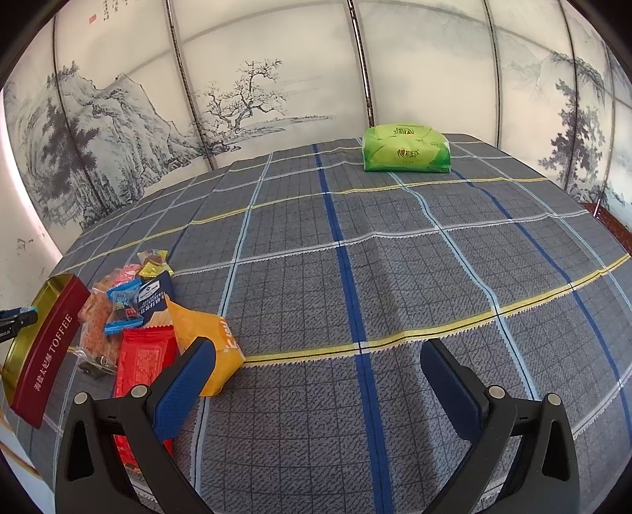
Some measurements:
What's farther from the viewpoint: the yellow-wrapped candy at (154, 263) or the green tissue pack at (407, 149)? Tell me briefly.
The green tissue pack.

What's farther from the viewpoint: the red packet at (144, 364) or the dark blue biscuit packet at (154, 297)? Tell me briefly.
The dark blue biscuit packet.

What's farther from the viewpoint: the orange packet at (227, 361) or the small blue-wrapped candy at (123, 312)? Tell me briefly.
The small blue-wrapped candy.

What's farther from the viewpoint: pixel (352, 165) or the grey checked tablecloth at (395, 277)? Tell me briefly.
Pixel (352, 165).

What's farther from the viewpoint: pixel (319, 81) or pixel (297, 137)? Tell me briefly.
Pixel (297, 137).

